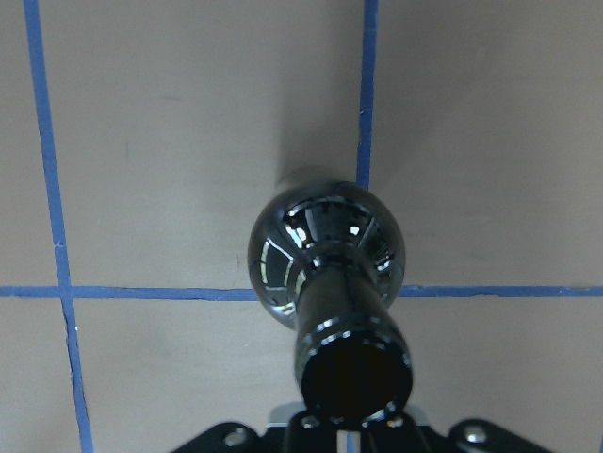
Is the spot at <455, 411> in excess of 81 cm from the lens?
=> No
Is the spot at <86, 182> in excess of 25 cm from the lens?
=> Yes
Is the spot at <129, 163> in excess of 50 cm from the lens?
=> No
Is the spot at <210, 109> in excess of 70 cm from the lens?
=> No
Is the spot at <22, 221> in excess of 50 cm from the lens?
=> No
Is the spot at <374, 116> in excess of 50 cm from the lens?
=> No
